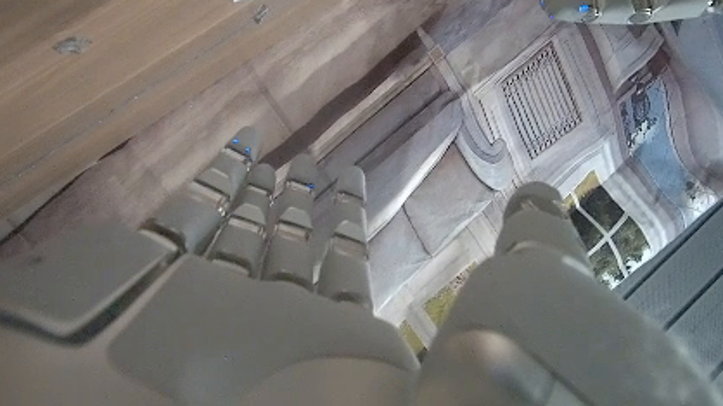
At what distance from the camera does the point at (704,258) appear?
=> The point at (704,258) sits about 197.7 cm away.
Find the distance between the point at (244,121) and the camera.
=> The camera is 67.2 cm from the point at (244,121).
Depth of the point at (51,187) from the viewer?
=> It's 55.8 cm away.
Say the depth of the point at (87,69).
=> About 24.0 cm.
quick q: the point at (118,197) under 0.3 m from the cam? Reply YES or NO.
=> NO
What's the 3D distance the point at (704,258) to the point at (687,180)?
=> My estimate is 127.2 cm.
